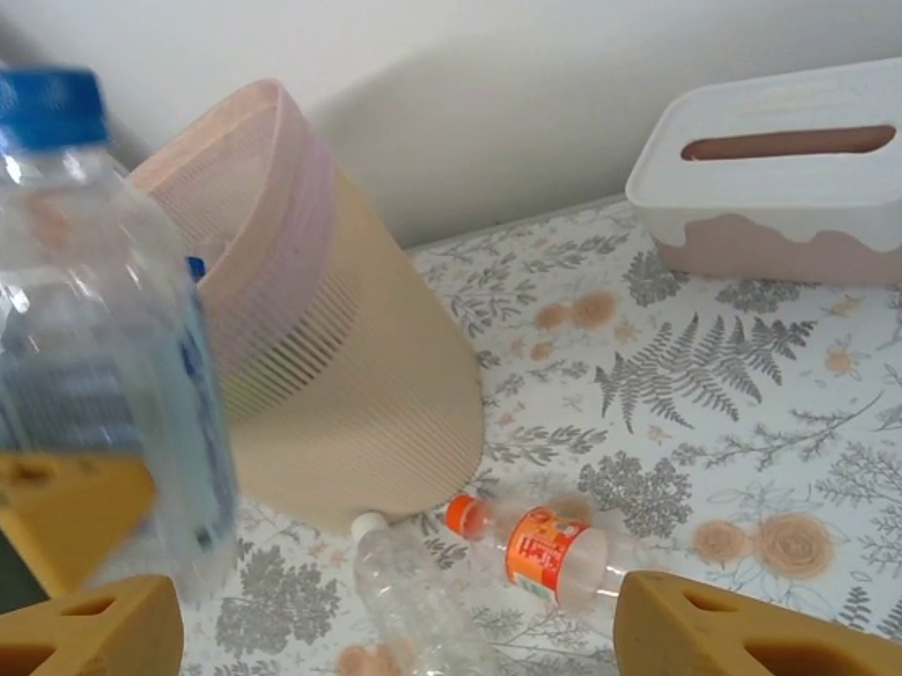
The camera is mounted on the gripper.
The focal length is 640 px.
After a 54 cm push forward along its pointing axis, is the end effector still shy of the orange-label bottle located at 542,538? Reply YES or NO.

NO

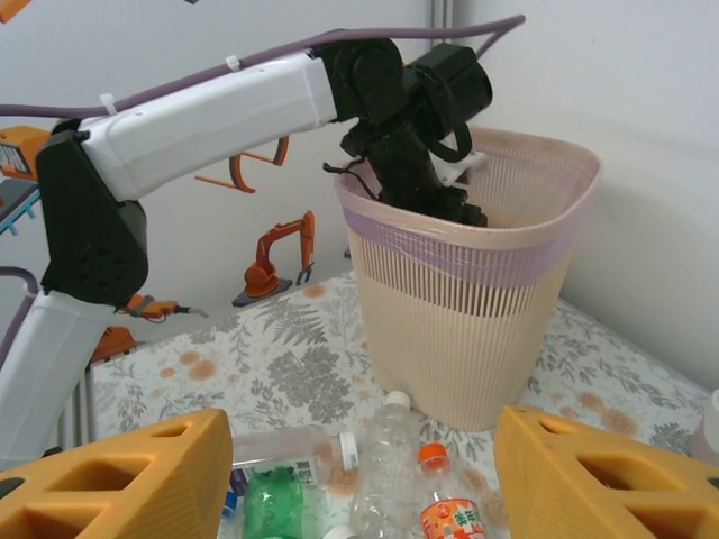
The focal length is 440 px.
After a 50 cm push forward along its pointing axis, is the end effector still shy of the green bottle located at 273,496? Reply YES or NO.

NO

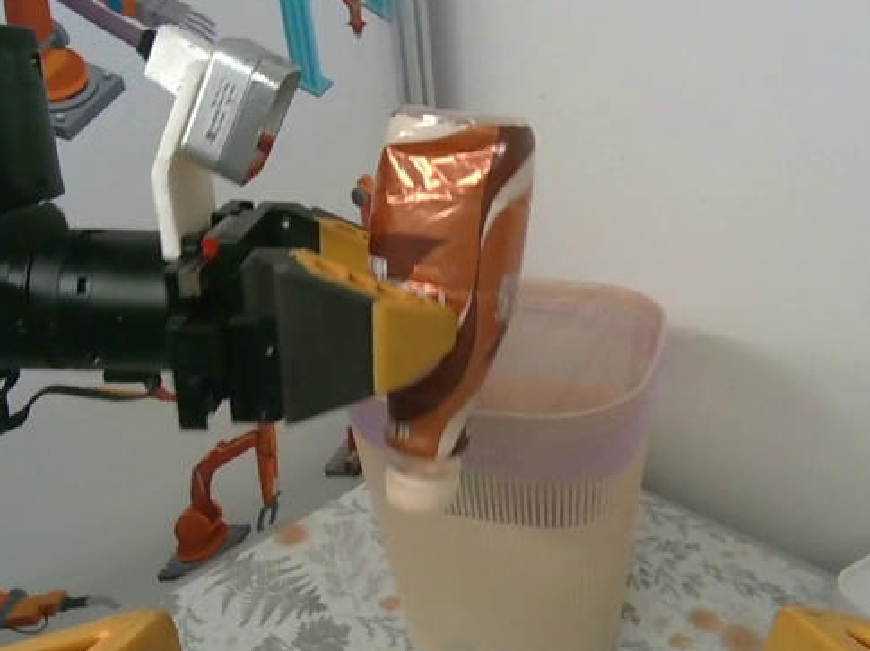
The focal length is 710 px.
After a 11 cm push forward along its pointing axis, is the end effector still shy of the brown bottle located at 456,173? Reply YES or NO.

YES

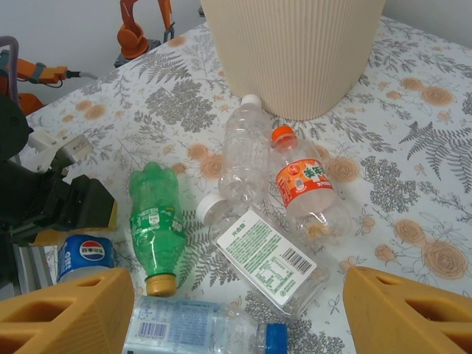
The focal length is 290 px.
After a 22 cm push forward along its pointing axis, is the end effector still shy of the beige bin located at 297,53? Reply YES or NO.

YES

